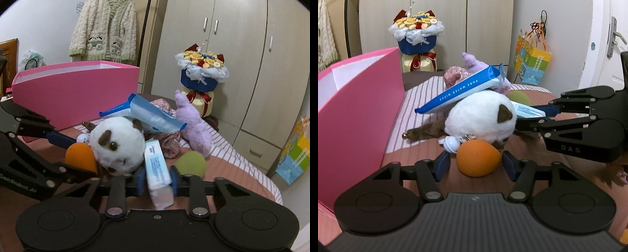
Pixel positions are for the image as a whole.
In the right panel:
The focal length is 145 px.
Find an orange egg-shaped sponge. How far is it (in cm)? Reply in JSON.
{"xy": [478, 158], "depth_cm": 13.5}
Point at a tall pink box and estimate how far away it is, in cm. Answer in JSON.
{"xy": [356, 116], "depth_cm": 10.5}
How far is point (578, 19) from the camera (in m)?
0.375
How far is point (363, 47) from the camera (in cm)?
62.1
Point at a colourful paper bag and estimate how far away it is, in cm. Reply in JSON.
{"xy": [532, 65], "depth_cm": 63.5}
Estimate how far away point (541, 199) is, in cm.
5.3
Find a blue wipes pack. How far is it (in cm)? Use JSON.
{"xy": [461, 90], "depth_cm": 16.7}
